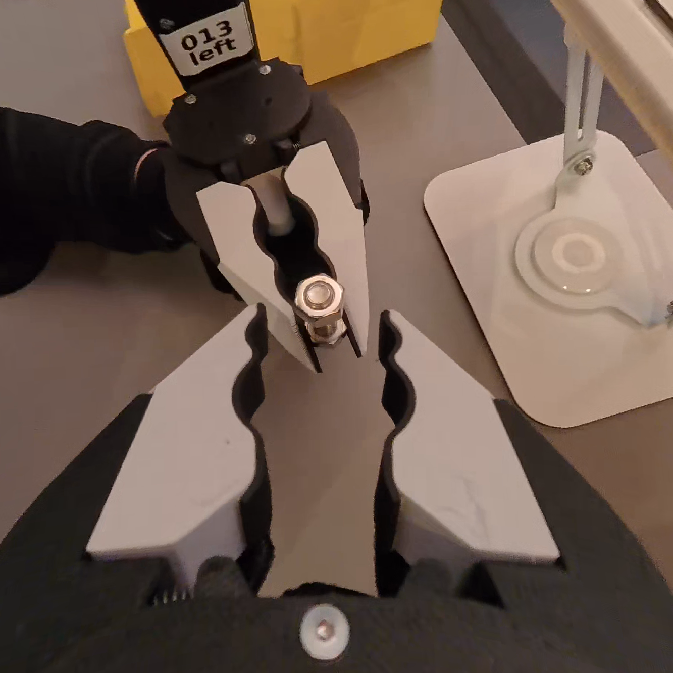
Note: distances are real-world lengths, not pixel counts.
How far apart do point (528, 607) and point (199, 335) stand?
310 millimetres

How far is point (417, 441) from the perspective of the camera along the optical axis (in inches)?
3.21

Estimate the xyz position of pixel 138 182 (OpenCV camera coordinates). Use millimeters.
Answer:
(-140, -108, 288)

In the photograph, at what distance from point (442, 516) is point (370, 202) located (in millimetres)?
327

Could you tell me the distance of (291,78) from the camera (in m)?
0.204

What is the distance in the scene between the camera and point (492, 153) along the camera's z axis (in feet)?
1.198

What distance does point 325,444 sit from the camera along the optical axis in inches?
11.27

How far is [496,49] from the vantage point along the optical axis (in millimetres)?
411

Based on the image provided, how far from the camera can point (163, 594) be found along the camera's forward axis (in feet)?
0.191

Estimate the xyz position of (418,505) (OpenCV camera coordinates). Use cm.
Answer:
(1.4, 2.9, 6.8)

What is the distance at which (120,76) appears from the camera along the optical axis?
1.521 feet

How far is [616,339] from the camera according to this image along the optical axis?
28.9 cm

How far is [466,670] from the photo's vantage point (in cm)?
4.5

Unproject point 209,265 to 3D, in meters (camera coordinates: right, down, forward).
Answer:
(-0.110, -0.060, 0.350)
